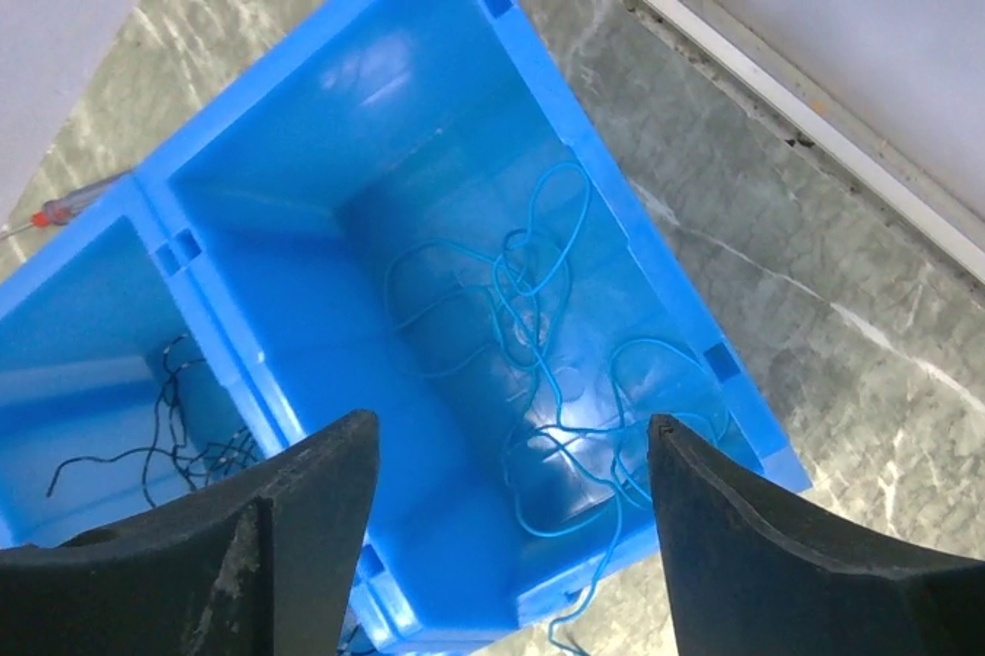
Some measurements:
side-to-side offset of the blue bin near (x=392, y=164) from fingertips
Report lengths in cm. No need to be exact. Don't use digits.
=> left by seven centimetres
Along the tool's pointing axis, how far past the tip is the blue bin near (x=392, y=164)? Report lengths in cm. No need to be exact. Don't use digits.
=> twenty centimetres
